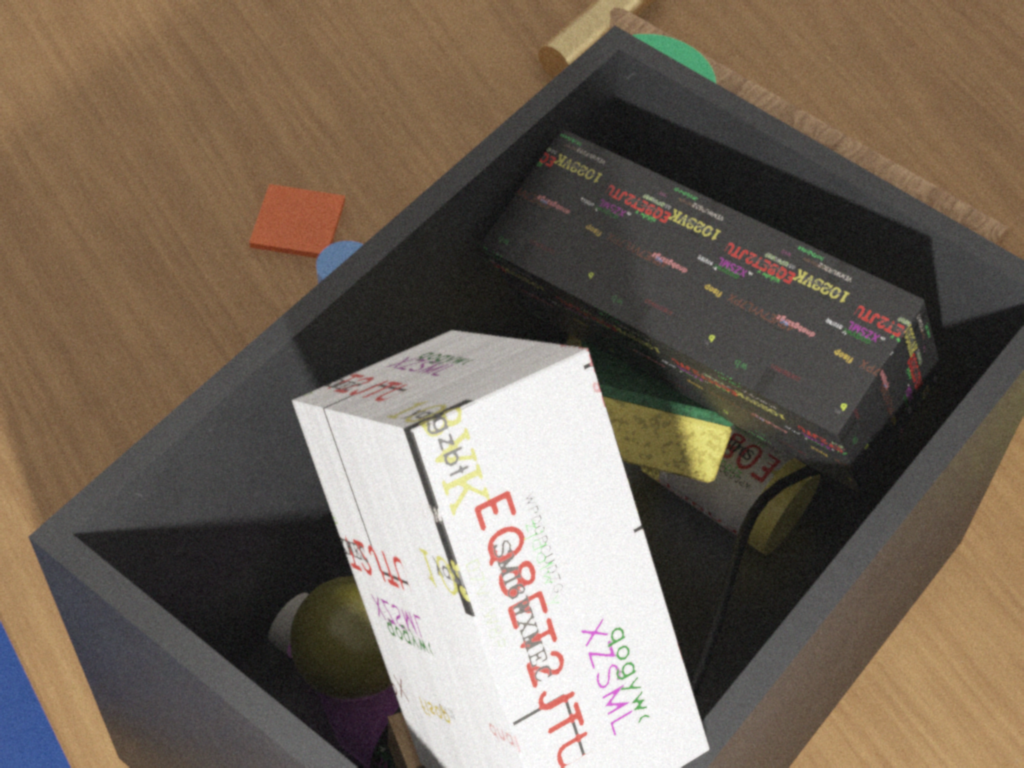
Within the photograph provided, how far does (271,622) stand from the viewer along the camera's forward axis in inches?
34.35

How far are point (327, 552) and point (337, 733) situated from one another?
0.107 m

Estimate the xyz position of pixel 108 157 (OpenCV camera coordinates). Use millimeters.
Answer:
(-255, -143, 1072)

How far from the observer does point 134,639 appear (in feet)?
2.157

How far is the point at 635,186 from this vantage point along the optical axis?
786 millimetres

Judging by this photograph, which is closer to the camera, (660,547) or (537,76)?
(660,547)

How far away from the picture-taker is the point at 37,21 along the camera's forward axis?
114.0 centimetres

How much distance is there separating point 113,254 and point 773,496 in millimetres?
435

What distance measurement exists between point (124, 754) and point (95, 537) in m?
0.189

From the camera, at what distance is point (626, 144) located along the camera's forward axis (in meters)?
0.874

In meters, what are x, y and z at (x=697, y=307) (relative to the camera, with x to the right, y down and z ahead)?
(0.082, -0.034, 0.751)

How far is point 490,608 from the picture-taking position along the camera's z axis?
0.569 m

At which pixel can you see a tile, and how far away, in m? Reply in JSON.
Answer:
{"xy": [297, 221], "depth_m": 1.040}

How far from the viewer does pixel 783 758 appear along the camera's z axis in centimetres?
80.6

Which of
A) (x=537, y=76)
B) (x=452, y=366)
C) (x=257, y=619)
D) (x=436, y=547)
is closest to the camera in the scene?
(x=436, y=547)

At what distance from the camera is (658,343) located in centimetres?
75.6

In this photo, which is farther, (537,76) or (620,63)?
(537,76)

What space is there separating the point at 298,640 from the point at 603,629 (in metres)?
0.216
